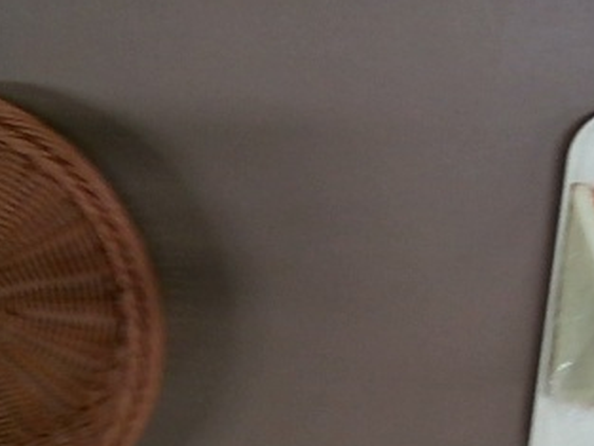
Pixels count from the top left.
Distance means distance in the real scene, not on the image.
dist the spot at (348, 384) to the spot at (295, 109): 19 cm
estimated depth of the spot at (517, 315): 47 cm
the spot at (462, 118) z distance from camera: 45 cm
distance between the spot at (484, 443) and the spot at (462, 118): 22 cm
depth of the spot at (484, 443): 50 cm
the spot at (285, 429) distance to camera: 51 cm
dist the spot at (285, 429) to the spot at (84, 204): 21 cm
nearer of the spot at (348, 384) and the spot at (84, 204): the spot at (84, 204)
